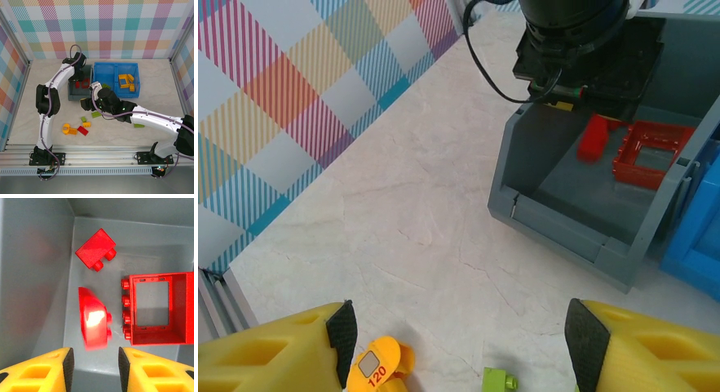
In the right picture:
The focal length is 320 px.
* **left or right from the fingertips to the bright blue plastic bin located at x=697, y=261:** Right.
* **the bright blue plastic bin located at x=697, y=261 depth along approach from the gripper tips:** 126 mm.
